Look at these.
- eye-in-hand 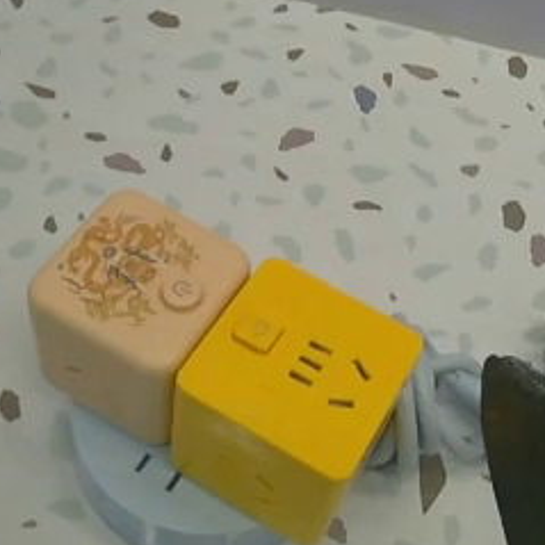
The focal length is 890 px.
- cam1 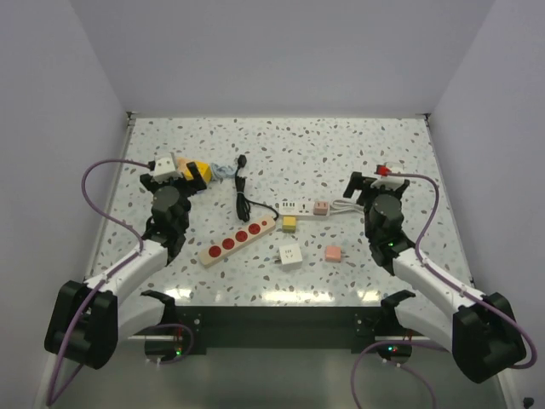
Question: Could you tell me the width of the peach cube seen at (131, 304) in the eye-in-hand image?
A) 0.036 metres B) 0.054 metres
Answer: B)

